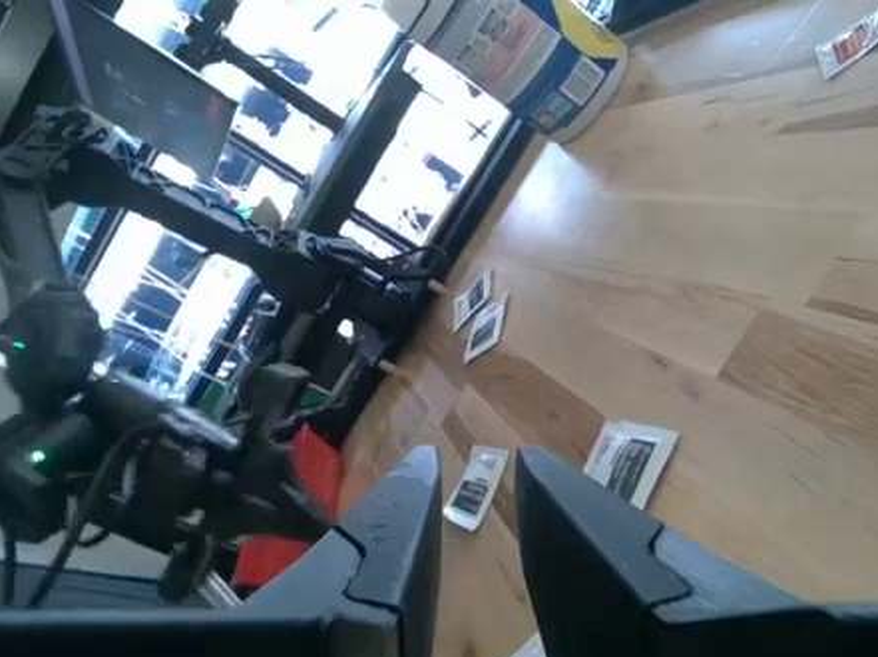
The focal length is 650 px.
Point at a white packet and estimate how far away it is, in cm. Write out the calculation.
Location: (476, 488)
Edges: (458, 525), (495, 448)
Size in the image = √((495 − 458)² + (525 − 448)²) = 85 px
True size ≈ 5.7 cm
Distance from the camera = focal length × true size ÷ size in the image = 650 × 5.7 ÷ 85 = 43.6 cm
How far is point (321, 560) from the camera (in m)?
0.068
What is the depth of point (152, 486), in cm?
41.8
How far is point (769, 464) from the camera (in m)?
0.248
